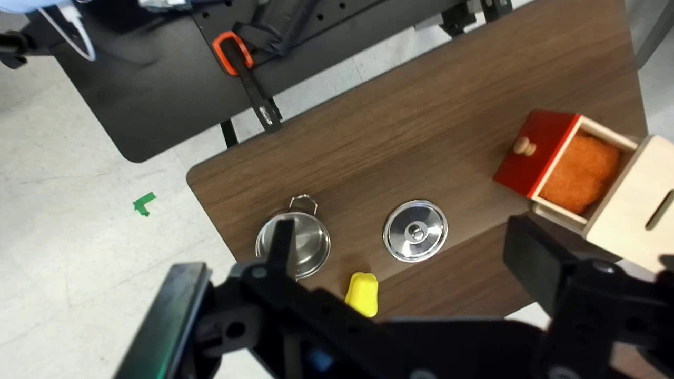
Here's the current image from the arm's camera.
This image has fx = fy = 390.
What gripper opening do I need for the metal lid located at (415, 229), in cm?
Around 10.1 cm.
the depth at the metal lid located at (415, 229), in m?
Around 0.591 m.
